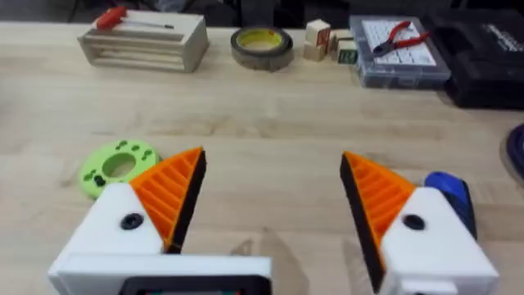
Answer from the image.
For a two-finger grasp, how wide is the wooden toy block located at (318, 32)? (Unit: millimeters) 41 mm
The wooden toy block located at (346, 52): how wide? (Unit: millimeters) 35 mm
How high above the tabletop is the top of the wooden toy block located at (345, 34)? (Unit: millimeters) 28 mm
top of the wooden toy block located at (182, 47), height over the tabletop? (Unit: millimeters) 53 mm
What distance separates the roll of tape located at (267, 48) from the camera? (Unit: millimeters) 557 mm
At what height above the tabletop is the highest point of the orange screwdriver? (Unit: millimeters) 66 mm
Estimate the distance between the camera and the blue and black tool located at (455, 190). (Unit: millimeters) 310 mm
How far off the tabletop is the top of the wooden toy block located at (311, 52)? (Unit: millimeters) 25 mm
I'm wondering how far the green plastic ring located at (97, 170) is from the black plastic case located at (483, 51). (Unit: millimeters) 555 mm
